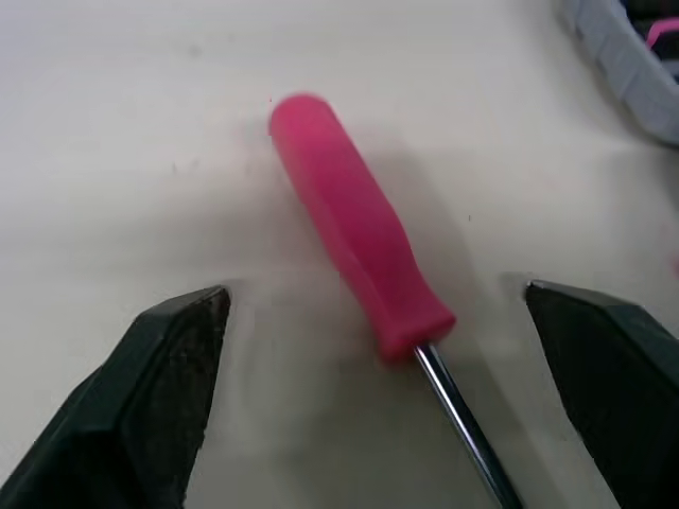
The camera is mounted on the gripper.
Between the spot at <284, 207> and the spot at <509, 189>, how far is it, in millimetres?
68 mm.
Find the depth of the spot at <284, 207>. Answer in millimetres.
121 mm.
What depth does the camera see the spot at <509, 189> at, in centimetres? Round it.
13 cm.
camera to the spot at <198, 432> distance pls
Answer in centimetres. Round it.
8 cm.
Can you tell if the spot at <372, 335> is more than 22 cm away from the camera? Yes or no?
No.
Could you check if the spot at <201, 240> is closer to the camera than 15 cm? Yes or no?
Yes.
